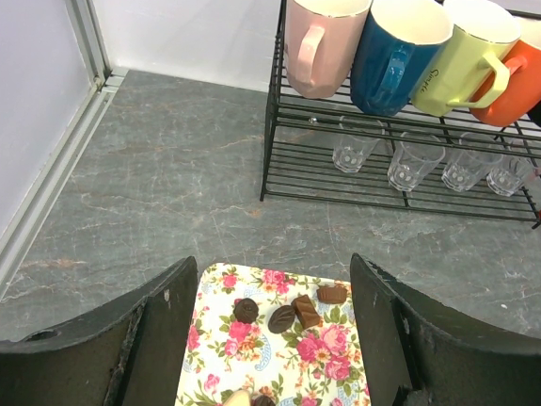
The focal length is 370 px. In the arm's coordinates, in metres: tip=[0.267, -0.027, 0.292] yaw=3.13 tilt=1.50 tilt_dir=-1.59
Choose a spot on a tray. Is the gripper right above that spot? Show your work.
Tray: at (310, 370)
Where the gripper would land: (239, 394)
Gap right in the picture ≈ 0.077 m
Gap up in the picture ≈ 0.028 m
Picture right, in the arm's axes = (cos(yaw), sin(yaw)) = (cos(3.13), sin(3.13)) = (-1.000, 0.012)
Picture up, in the arm's axes = (-sin(yaw), cos(yaw)) = (-0.012, -1.000)
Move = gap right × picture right + gap up × picture up = 0.077 × (-1.000, 0.012) + 0.028 × (-0.012, -1.000) = (-0.077, -0.027) m
Goal = tip + move = (0.267, -0.027) + (-0.077, -0.027) = (0.190, -0.054) m
Distance to move = √((-0.077)² + (-0.027)²) = 0.082 m
Lined up (within 0.02 m)? 0.082 ≥ 0.02, so no
